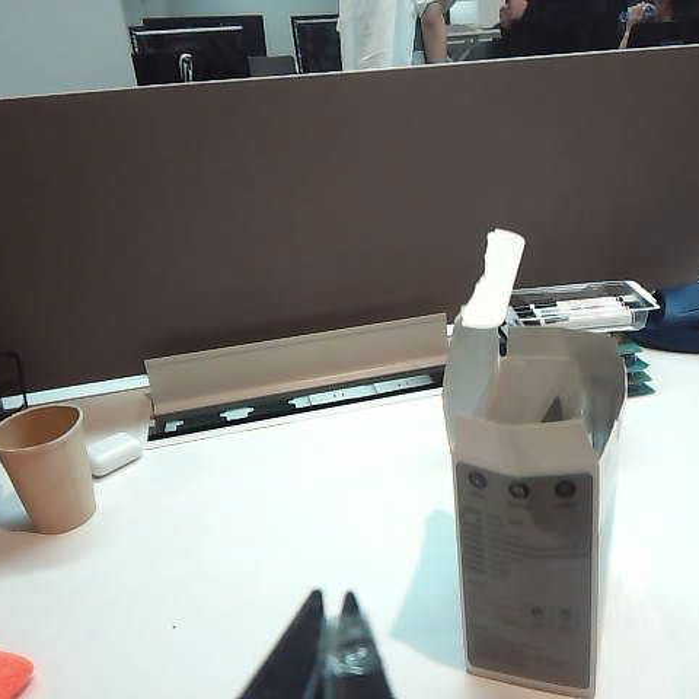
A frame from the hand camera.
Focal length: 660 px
est. length of the paper cup at (38,474)	109 millimeters
